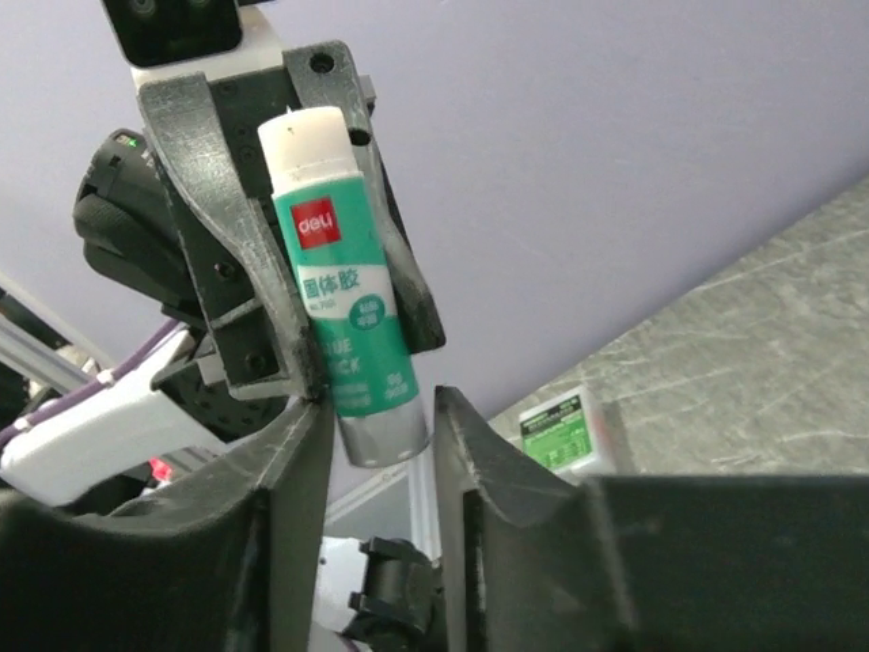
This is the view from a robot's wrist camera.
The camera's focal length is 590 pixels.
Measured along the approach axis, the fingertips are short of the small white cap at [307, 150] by two centimetres.
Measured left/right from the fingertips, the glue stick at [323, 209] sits one centimetre to the left.
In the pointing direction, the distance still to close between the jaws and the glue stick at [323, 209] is one centimetre.
